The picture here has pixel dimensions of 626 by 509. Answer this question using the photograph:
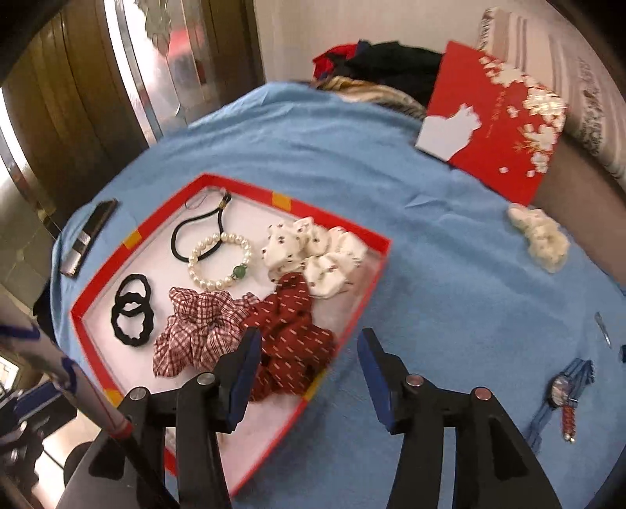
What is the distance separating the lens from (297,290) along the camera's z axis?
169 mm

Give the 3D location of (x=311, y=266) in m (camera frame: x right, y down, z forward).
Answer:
(0.002, -0.003, 0.187)

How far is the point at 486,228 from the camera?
249mm

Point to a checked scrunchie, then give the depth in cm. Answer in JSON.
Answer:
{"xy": [200, 329], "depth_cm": 16.2}

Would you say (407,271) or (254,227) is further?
(254,227)

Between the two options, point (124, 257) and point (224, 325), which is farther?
point (124, 257)

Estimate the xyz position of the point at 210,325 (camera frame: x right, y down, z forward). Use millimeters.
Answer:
(-75, 41, 168)

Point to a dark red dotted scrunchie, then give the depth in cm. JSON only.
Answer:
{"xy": [293, 336], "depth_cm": 14.5}

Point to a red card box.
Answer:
(496, 125)

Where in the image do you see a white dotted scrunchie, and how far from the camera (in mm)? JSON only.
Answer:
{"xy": [316, 254], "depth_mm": 196}

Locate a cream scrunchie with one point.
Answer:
(542, 236)

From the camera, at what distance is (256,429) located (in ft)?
0.479

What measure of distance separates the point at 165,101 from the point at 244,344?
0.947 meters

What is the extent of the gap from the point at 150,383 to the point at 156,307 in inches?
3.00

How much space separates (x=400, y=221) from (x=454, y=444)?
235 mm

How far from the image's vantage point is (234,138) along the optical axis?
399 millimetres

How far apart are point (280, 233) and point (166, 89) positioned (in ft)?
2.843

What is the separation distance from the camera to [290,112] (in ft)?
1.403

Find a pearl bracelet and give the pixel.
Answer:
(218, 260)

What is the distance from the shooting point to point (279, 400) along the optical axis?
0.158 m

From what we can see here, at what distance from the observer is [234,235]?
0.785ft

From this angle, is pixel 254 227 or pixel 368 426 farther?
pixel 254 227

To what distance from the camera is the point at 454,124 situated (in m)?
0.287
